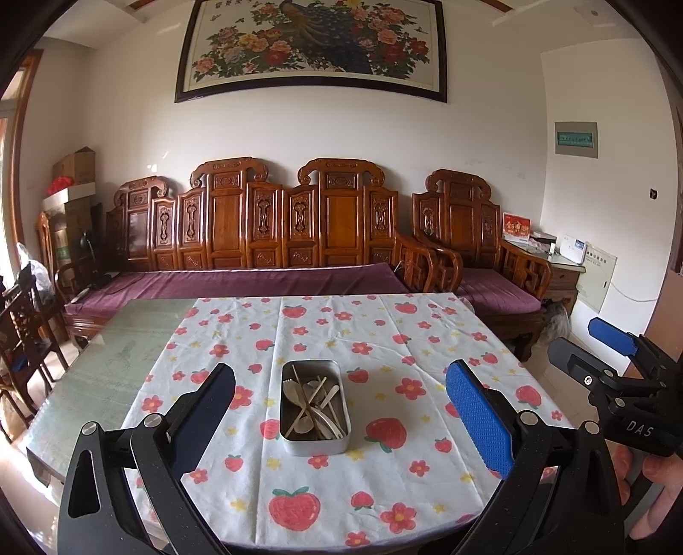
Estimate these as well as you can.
Between the metal tin near [315, 444] and the surface at [134, 310], which is further from where the shot was taken? -> the surface at [134, 310]
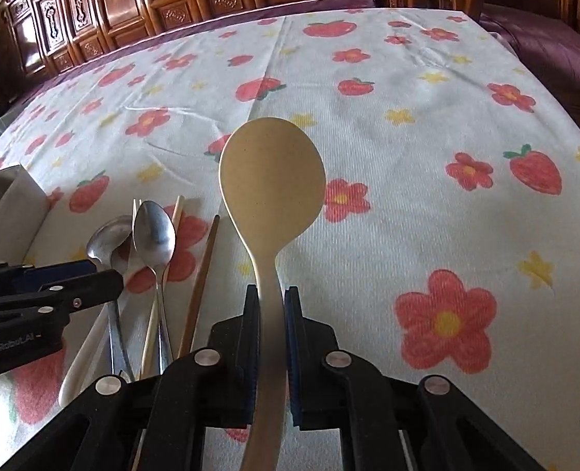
Between the white cloth near [429, 191] and the cream rice paddle near [271, 175], which is further from where the shot was taken? -> the white cloth
